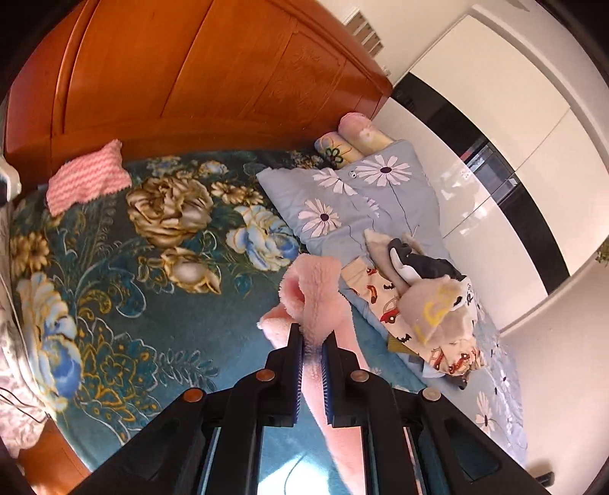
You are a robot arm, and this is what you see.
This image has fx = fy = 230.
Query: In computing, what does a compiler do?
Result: A compiler translates source code written in a programming language into another form, such as machine code.
Query: I'd like the distance from the camera to the spot at <337, 214>. [cm] No need to be exact. Answer in a sentence.
Result: Relative to the camera, the spot at <337, 214> sits at a depth of 69 centimetres.
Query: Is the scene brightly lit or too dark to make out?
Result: The scene is brightly lit and easy to make out.
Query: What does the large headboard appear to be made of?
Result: Reddish-brown wood
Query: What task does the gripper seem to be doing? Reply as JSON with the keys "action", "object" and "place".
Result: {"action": "picking up or handling", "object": "fluffy pink cloth item", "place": "bed"}
